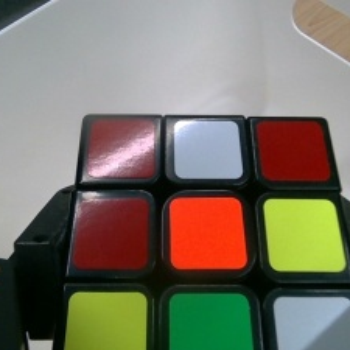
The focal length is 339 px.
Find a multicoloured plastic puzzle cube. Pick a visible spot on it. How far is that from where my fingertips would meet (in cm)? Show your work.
Where the fingertips would meet: pixel (187, 209), depth ≈ 11.4 cm
Multicoloured plastic puzzle cube: pixel (207, 249), depth ≈ 6.9 cm
Ahead = object depth − fingertip depth = 6.9 − 11.4 = -4.5 cm
Right of the fingertips ≈ 0.0 cm
Down from the fingertips ≈ 0.5 cm
Straight-line distance = √(ahead² + right² + down²) = √((-4.5)² + 0.0² + 0.5²) = 4.5 cm
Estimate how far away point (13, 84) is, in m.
0.17
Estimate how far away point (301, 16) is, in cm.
21.9
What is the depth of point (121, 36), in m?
0.20
